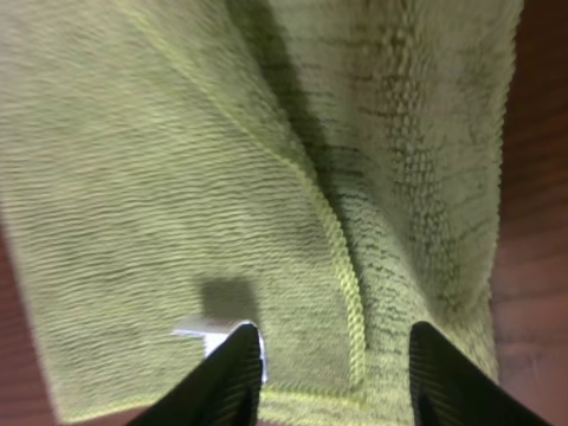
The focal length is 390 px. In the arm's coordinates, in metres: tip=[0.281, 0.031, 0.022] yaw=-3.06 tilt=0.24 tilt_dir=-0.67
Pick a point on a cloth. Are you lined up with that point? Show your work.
Cloth: pixel (240, 147)
Going straight down, the gripper lands at: (347, 294)
Error right in the image: about -0.033 m
Error up in the image: about 0.047 m
Image right, in the arm's axes = (cos(yaw), sin(yaw)) = (cos(-3.06), sin(-3.06)) = (-0.997, -0.082)
Image up, in the arm's axes = (-sin(yaw), cos(yaw)) = (0.082, -0.997)
Move = error right * image right + error up * image up = -0.033 * (-0.997, -0.082) + 0.047 * (0.082, -0.997) = (0.037, -0.044) m
Goal = tip + move = (0.281, 0.031) + (0.037, -0.044) = (0.318, -0.013) m
Length of the move = sqrt(0.037^2 + (-0.044)^2) = 0.057 m
Lined up (within 0.02 m)? 0.057 >= 0.02, so no
